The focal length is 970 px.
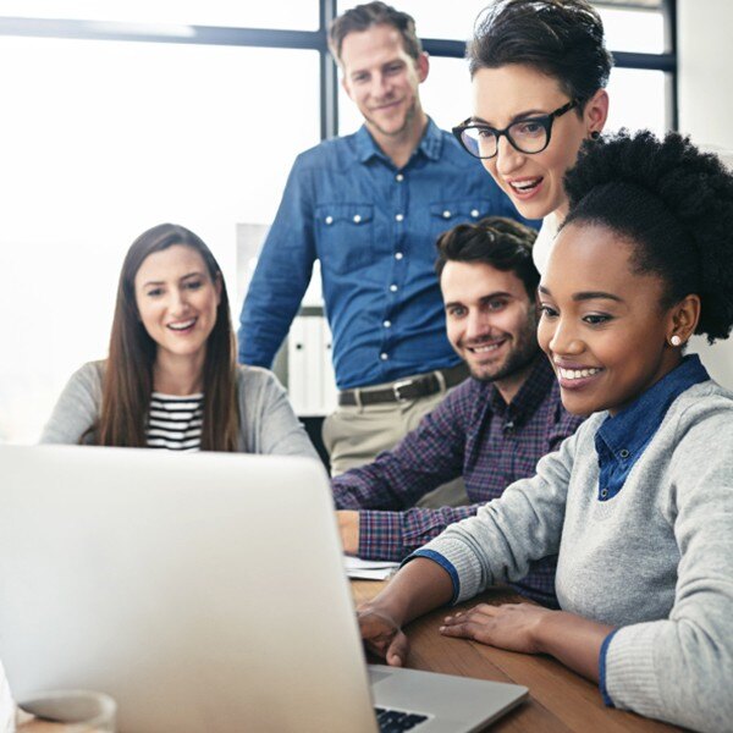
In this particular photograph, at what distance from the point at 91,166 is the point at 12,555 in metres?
3.00

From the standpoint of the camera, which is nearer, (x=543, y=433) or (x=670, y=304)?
(x=670, y=304)

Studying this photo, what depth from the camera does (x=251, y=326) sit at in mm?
2775

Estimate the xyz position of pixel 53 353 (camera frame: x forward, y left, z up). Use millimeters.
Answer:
(3609, 1167, 48)

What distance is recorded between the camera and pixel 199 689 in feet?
2.39

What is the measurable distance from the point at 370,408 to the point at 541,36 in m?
1.28

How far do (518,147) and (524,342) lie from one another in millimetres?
445

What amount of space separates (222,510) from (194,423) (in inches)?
63.3

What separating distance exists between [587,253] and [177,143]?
2.77m

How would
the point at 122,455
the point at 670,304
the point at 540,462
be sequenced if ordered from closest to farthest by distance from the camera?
the point at 122,455, the point at 670,304, the point at 540,462

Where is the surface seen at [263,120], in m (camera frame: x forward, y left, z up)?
(3.69, 0.39, 0.94)

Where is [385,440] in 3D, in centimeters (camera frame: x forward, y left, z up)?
(258, -5, -20)

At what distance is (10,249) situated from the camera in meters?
3.53

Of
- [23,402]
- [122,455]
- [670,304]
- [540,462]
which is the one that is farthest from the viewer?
[23,402]

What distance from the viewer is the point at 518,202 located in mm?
1724

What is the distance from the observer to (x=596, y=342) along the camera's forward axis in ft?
3.55

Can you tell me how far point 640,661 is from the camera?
0.83 meters

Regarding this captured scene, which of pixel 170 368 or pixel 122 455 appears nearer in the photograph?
pixel 122 455

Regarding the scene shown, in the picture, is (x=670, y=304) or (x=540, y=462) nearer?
(x=670, y=304)

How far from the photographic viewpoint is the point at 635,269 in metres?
1.07

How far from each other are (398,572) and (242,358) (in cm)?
163

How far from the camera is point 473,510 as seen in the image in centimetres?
165

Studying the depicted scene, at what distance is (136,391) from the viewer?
224 centimetres
